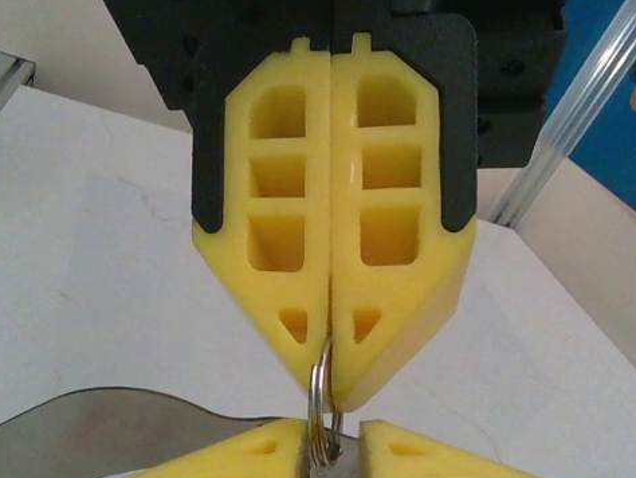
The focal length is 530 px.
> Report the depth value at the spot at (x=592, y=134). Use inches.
30.8 inches
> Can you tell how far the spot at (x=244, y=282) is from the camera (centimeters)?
9.3 centimeters
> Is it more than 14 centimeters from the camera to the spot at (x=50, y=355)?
yep
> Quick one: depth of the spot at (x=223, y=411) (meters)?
0.320 meters
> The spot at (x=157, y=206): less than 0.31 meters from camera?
nope
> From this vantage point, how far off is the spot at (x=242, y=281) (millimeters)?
93 millimeters
